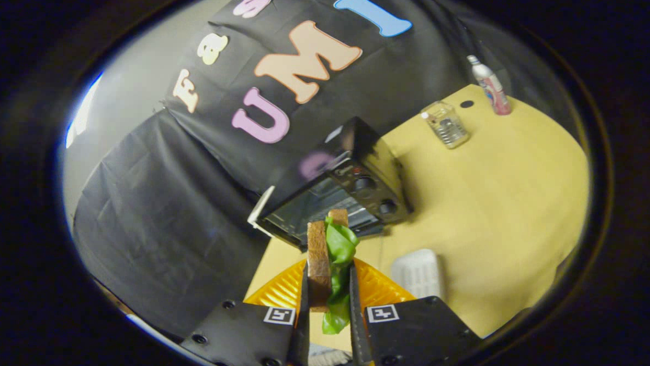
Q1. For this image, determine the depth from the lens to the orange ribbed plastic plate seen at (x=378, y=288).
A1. The camera is 0.088 m from the orange ribbed plastic plate seen at (x=378, y=288).

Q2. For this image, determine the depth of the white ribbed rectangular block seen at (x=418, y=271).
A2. The camera is 0.196 m from the white ribbed rectangular block seen at (x=418, y=271).

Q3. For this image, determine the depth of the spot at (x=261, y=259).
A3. The camera is 1.003 m from the spot at (x=261, y=259).

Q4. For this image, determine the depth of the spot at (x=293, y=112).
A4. The camera is 0.722 m from the spot at (x=293, y=112).

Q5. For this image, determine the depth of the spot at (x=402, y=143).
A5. The camera is 0.589 m from the spot at (x=402, y=143).

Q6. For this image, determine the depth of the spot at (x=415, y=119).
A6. The camera is 0.639 m from the spot at (x=415, y=119).

